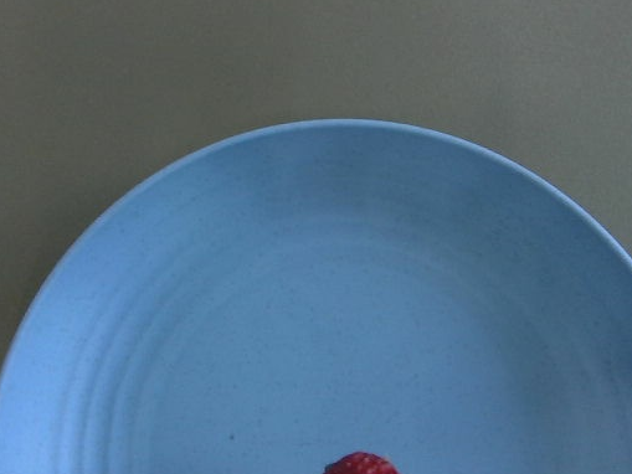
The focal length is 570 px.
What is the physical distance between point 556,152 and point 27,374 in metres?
0.202

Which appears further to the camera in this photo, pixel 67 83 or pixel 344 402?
pixel 67 83

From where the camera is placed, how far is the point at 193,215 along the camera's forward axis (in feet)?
0.669

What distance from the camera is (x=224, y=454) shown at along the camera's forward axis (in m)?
0.204

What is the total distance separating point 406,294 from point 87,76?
0.155m

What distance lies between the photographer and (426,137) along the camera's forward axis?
0.618ft

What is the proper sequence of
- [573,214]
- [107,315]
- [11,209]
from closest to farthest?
[573,214], [107,315], [11,209]

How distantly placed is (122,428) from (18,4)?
0.179 m

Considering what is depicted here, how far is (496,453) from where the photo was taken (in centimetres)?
19.9

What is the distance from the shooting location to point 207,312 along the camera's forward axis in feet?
0.689

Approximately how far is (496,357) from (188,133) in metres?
0.143

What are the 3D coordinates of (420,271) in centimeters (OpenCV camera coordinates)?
(3.8, 1.2, 20.8)

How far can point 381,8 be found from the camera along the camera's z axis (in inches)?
8.98

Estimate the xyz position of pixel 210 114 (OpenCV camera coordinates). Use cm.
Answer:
(-4.2, -4.9, 22.7)

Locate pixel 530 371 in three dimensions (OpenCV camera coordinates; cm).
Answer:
(7.4, 4.6, 20.0)

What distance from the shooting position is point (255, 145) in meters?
0.195

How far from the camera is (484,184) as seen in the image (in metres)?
0.192

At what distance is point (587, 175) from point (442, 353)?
3.39 inches

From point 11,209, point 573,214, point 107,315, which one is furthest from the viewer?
point 11,209

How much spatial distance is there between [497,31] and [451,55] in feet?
0.067

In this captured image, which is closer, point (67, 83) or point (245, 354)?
point (245, 354)

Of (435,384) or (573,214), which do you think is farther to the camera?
(435,384)

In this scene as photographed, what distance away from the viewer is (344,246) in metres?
0.210
